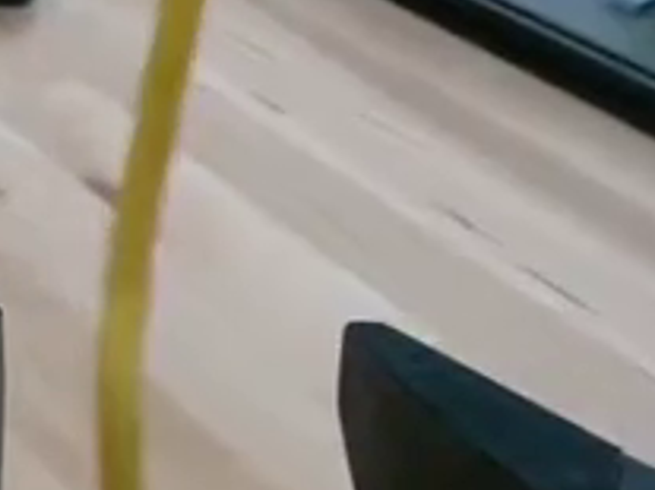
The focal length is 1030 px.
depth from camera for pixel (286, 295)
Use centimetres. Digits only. 33.8
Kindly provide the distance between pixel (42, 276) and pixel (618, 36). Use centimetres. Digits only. 221.4
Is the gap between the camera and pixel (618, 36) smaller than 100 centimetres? No
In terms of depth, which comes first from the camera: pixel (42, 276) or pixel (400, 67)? pixel (42, 276)
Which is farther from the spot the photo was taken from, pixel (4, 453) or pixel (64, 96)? pixel (64, 96)
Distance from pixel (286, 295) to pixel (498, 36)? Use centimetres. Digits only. 21.6
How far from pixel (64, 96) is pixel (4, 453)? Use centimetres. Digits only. 17.5
